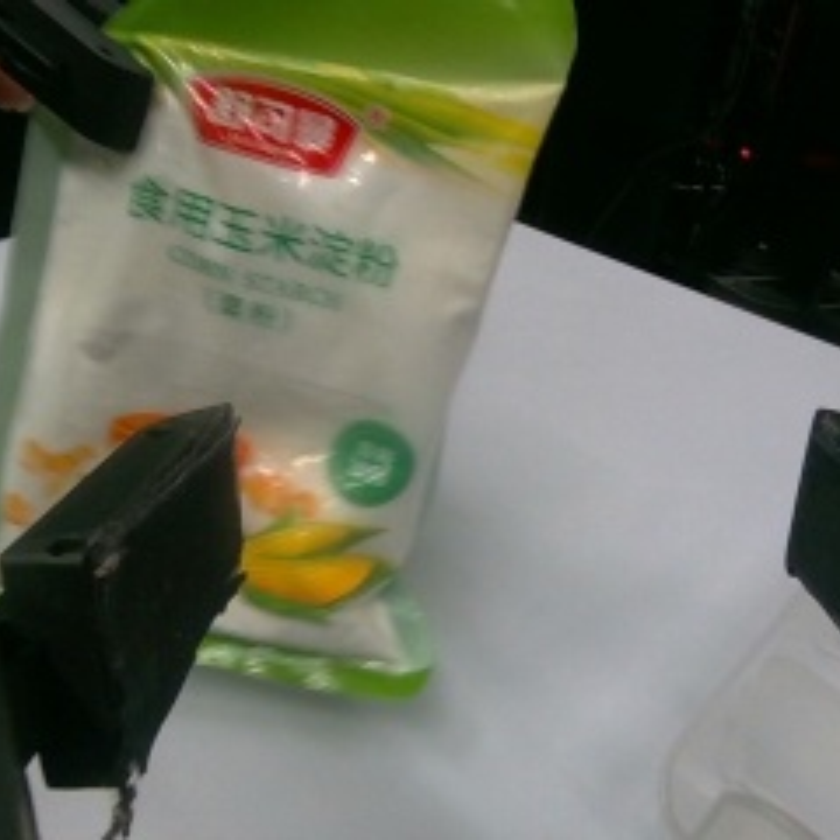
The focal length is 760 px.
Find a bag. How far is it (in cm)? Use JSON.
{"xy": [278, 330], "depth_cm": 20.4}
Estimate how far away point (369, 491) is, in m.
0.22
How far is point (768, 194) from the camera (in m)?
2.12
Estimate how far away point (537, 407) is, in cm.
42.9
